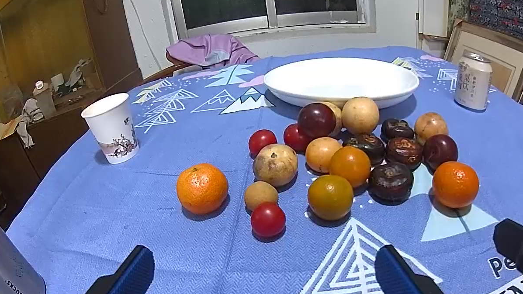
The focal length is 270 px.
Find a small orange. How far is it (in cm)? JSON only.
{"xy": [201, 186], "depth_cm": 22.3}
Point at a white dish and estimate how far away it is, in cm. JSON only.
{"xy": [334, 79], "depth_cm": 47.1}
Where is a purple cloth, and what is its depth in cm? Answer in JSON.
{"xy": [220, 50], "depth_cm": 109.6}
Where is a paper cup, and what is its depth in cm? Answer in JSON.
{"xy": [109, 117], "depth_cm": 30.1}
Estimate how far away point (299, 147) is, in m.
0.292
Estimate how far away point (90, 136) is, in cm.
42.8
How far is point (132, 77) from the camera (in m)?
1.258
